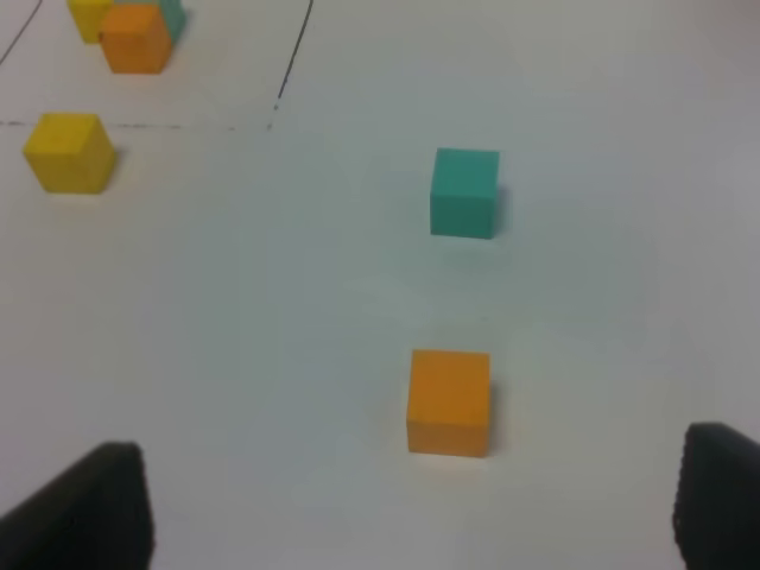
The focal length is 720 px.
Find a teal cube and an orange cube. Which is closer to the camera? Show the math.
Teal cube: pixel (464, 192), depth ≈ 44.1 cm
Orange cube: pixel (449, 401), depth ≈ 35.6 cm
Compare the depths: 35.6 < 44.1
Closer to the camera: orange cube
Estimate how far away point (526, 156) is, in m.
0.514
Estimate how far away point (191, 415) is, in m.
0.393
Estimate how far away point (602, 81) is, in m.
0.563
